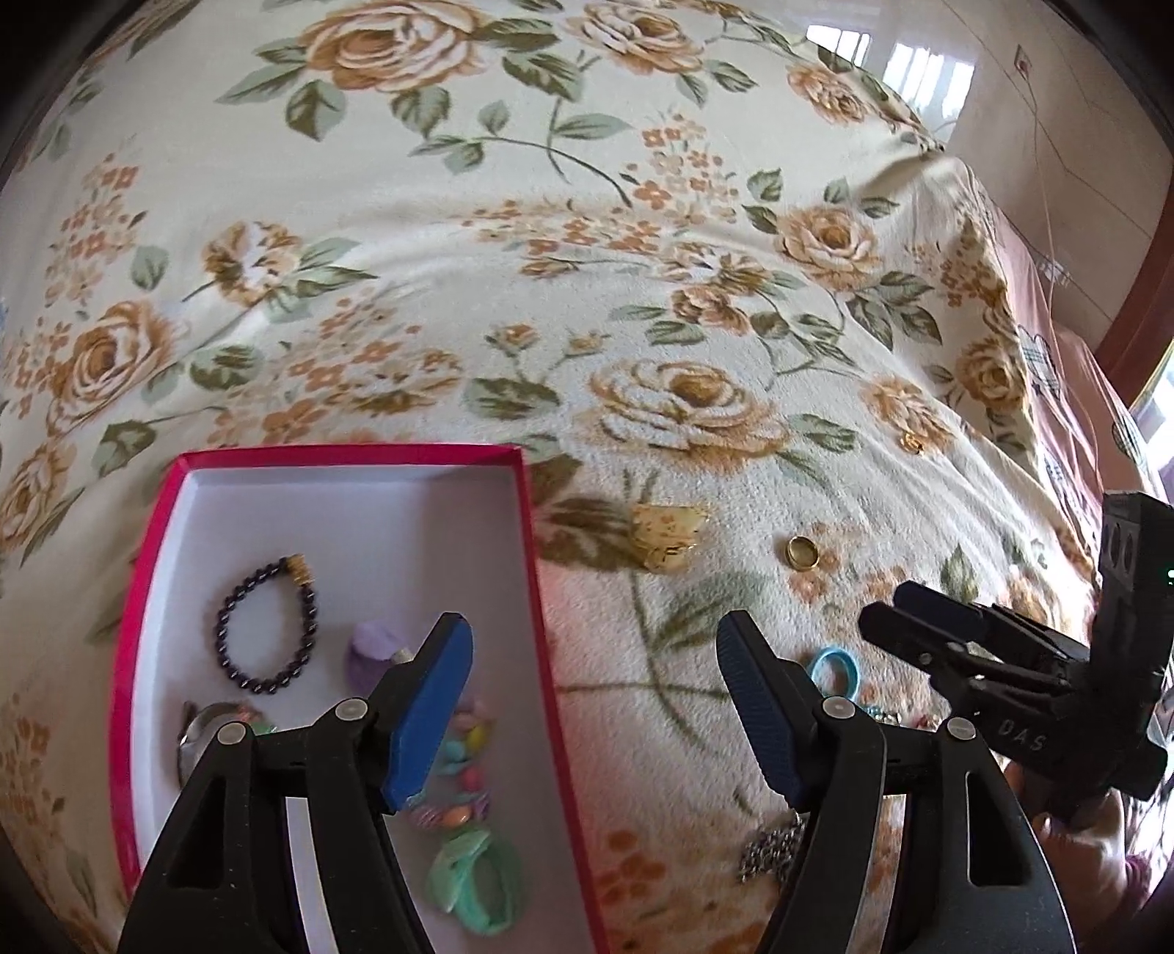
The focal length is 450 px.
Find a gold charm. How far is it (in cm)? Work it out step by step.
Position in the image: (662, 531)
Opposite edges: (666, 571), (669, 505)
Apparent size = √((669 − 666)² + (571 − 505)²) = 66 px
Actual size ≈ 3.7 cm
Depth = focal length × actual size / apparent size = 450 × 3.7 / 66 = 25.2 cm
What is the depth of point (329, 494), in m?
0.219
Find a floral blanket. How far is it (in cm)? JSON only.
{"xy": [658, 246], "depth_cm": 43.3}
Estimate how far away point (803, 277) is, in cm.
49.3
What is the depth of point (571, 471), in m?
0.269
